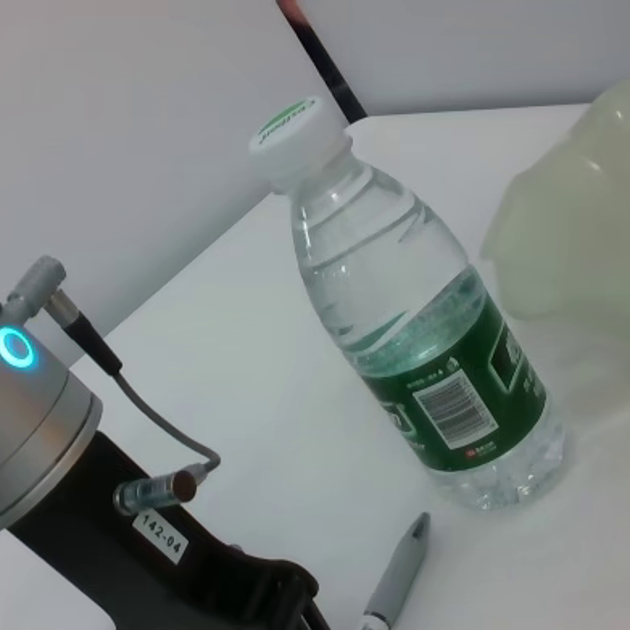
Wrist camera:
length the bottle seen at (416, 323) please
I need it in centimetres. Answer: close to 18.0 cm
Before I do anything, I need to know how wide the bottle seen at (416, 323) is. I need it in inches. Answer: Maybe 2.3 in.
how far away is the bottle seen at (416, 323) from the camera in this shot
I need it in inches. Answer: Depth: 13.8 in.
